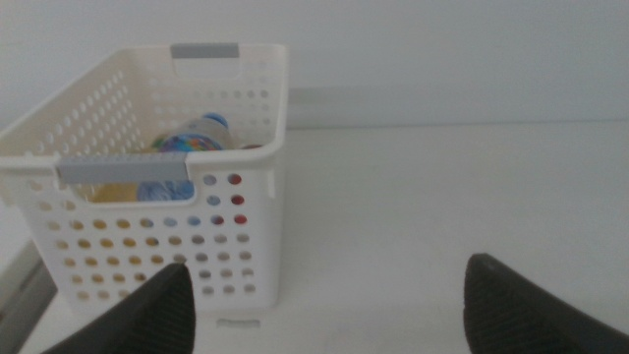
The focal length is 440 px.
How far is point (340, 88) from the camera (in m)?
0.615
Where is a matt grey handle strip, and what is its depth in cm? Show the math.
Location: (204, 51)
Opposite edges: (170, 51), (238, 51)
Size in the image = 238 - 170 = 68 px
Actual size ≈ 7.2 cm
Depth = focal length * actual size / size in the image = 440 * 7.2 / 68 = 46.6 cm
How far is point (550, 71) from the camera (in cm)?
61.2
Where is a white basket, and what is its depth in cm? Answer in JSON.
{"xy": [246, 177], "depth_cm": 26.4}
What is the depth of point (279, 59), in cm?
46.9
